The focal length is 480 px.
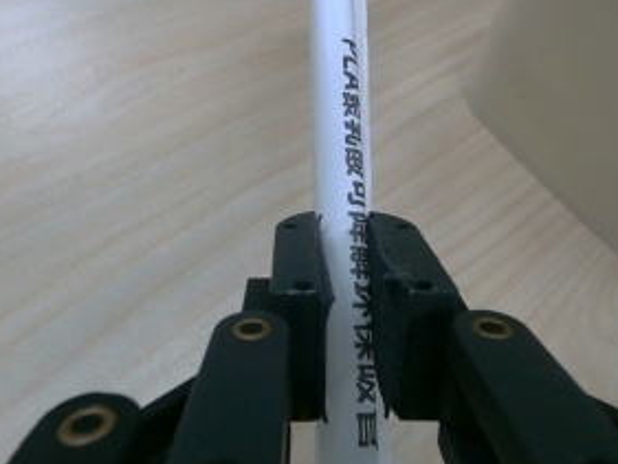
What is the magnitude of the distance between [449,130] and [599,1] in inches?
2.75

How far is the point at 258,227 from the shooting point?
166 millimetres

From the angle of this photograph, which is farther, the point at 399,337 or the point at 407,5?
the point at 407,5

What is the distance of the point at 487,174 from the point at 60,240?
15.7 centimetres

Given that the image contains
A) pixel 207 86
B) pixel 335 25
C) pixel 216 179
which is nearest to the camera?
pixel 335 25

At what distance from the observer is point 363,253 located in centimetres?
10.6

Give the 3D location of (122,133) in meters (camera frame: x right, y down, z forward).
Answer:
(-0.071, -0.037, 0.179)

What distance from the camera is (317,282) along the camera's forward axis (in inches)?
3.17

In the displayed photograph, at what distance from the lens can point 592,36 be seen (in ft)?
0.465

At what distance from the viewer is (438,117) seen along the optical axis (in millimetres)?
198

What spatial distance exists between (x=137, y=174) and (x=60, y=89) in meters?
0.053

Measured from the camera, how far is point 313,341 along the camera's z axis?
3.12 inches

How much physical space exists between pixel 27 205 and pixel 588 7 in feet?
0.618

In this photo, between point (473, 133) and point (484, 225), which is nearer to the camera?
point (484, 225)

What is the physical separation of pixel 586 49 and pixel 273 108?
110 mm

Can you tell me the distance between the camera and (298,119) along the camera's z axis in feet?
0.624

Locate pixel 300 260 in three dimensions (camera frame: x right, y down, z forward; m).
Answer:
(-0.002, 0.005, 0.088)

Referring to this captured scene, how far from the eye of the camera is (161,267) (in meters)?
0.156

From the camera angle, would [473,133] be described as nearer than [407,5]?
Yes

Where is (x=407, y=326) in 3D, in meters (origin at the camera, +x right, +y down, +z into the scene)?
(0.016, 0.015, 0.077)

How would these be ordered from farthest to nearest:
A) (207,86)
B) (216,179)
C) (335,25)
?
(207,86), (216,179), (335,25)

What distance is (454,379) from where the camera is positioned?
7.5cm
